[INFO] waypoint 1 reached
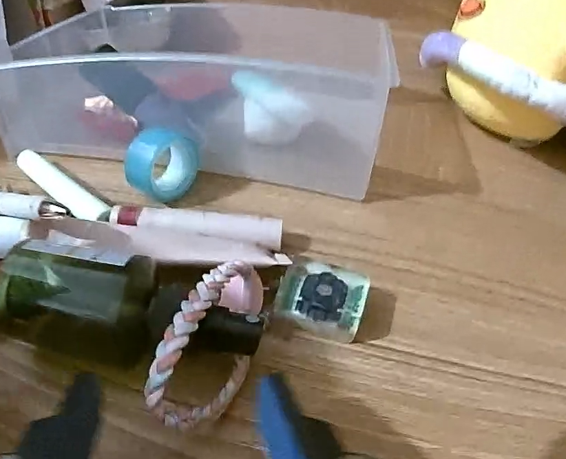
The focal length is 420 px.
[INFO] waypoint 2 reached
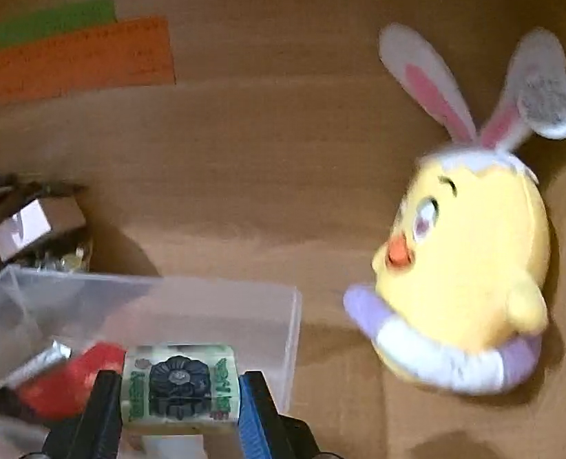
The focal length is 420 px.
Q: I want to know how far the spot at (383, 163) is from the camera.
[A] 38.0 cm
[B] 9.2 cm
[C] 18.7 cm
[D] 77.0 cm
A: [A] 38.0 cm
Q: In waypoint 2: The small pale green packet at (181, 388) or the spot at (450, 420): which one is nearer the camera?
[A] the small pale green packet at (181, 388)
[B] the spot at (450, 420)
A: [A] the small pale green packet at (181, 388)
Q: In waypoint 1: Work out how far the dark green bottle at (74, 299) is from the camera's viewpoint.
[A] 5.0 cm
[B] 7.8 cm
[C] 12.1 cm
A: [C] 12.1 cm
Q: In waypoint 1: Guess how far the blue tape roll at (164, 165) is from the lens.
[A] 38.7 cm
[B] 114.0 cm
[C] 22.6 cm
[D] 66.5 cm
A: [C] 22.6 cm
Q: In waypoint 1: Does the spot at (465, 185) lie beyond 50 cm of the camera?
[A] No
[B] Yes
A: [A] No
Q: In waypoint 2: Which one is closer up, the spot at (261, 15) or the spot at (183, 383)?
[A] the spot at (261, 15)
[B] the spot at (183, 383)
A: [B] the spot at (183, 383)
